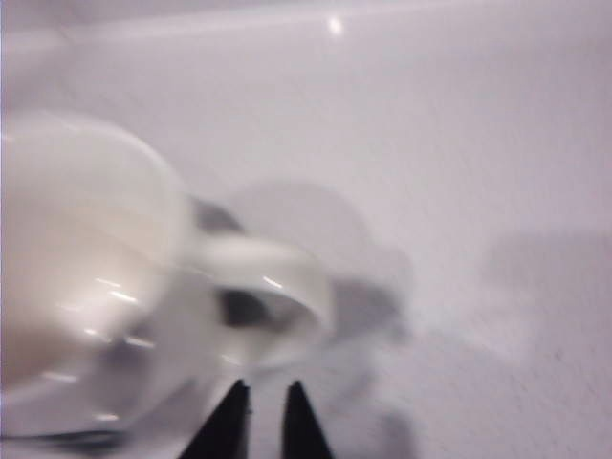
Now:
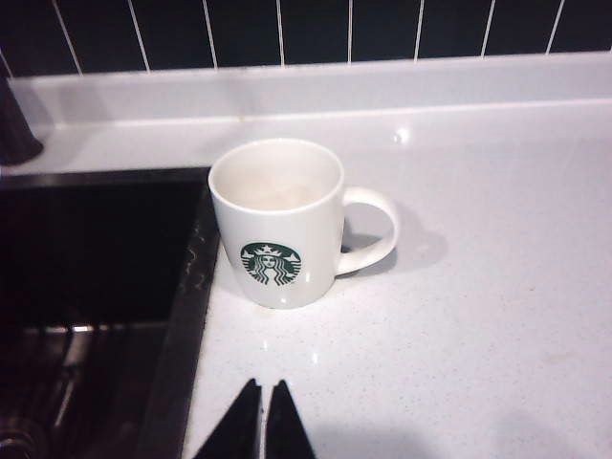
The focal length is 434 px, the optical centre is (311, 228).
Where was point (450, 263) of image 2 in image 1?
[420, 309]
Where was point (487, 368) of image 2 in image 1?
out of view
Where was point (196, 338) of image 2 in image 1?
out of view
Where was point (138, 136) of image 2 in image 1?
out of view
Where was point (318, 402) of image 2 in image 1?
out of view
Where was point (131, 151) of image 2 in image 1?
out of view
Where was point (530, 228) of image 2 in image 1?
[538, 221]
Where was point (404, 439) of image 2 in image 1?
out of view
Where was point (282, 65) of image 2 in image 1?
out of view
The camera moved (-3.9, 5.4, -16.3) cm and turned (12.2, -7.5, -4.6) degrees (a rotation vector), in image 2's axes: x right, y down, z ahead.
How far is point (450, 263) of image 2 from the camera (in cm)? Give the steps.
In image 1: (420, 309)
Lens distortion: small
Without the rotation = (420, 309) rotated by (-12.2, 7.5, 4.6) degrees = (481, 429)
Parallax in y = 429 - 263 = 166 px
Pixels from centre = 429 - 228 = 201 px
Depth = (focal length · move down - pixels from centre · move ahead) / parallax = (434 · 5.4 - 201 · (-16.3)) / 166 = (2343.6 - (-3276.3)) / 166 = 5619.9 / 166 = 33.9 cm
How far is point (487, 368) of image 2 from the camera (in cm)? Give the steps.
In image 1: out of view, so can't triangulate
Estimated depth ≈ 26.7 cm
